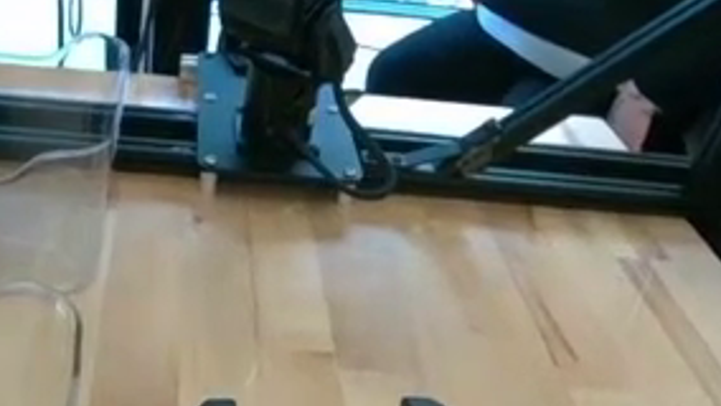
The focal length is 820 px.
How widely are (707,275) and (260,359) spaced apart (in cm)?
37.7

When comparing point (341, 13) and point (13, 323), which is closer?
point (13, 323)

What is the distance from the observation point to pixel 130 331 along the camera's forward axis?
0.480 m

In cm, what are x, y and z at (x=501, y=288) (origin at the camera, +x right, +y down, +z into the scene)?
(9.7, 6.2, 59.8)

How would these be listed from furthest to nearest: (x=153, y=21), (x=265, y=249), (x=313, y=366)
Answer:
(x=153, y=21) > (x=265, y=249) > (x=313, y=366)

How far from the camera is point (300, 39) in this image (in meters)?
0.586

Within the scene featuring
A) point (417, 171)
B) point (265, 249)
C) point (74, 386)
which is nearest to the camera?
point (74, 386)

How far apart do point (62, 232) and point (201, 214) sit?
0.341ft

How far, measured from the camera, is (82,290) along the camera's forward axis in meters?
0.499

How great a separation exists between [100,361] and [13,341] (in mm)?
53

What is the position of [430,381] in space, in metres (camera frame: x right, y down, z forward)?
(0.040, 0.108, 0.497)

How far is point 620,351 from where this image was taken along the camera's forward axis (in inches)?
22.22

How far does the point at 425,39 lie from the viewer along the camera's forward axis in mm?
1713

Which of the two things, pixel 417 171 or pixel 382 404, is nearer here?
pixel 382 404

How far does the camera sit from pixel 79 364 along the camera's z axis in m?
0.446

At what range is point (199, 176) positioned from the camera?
2.100ft

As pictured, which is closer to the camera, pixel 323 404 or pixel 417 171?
pixel 323 404

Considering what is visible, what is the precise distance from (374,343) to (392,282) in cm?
7.0

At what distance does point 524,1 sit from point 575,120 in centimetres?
80.9

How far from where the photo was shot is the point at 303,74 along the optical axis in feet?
1.995

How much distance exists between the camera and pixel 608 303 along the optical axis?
23.98 inches

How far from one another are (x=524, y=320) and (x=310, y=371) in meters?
0.165

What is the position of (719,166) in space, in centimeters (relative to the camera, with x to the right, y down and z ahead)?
(28.6, -2.7, 71.4)
